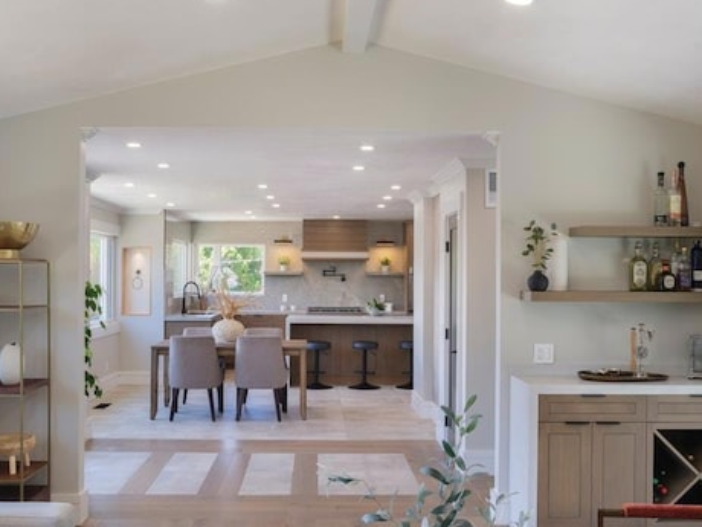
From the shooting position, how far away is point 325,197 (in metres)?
8.60

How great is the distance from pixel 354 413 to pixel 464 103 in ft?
14.3

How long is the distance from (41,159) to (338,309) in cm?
744

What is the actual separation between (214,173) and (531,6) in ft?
13.6

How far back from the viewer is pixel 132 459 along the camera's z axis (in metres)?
5.59

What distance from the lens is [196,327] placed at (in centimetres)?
944

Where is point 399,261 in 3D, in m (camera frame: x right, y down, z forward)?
(0.77, -0.02, 11.10)

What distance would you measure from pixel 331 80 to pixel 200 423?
4.16 m

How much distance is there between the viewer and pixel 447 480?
58.0 inches

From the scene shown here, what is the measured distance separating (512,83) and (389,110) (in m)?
0.76

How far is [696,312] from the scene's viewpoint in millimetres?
4164

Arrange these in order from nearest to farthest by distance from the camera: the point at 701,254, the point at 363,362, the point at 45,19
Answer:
the point at 45,19 < the point at 701,254 < the point at 363,362

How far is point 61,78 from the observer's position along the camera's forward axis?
12.2 ft

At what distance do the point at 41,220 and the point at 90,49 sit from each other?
1203mm

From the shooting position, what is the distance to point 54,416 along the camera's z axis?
4105mm

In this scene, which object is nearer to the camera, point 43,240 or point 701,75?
point 701,75

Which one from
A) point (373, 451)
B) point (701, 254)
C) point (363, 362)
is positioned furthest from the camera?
point (363, 362)

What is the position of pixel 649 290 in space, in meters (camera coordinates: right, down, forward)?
(1.77, 0.16, 4.09)

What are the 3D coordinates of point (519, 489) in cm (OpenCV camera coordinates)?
(98, 131, 395)

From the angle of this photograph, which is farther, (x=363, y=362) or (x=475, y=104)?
(x=363, y=362)

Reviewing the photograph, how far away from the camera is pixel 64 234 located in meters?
4.13

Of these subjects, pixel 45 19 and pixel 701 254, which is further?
pixel 701 254

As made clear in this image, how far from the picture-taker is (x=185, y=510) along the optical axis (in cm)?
435
